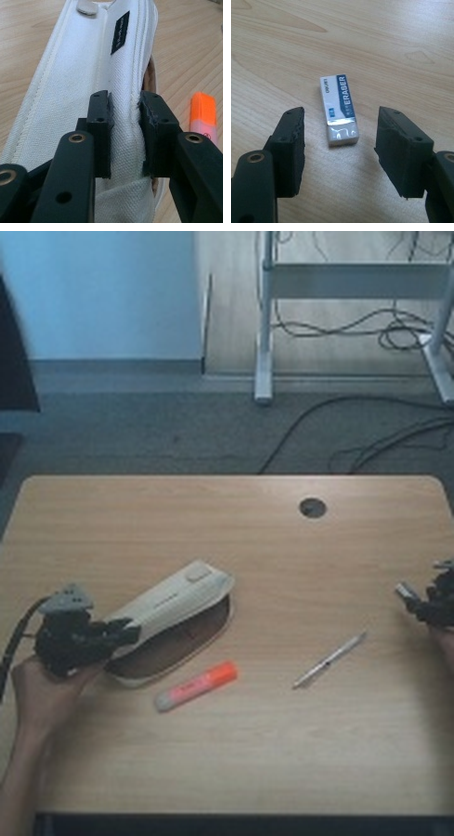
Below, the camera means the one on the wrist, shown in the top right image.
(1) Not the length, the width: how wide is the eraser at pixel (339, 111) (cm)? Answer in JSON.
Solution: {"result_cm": 1.7}
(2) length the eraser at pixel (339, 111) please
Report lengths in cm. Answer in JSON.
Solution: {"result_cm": 4.4}
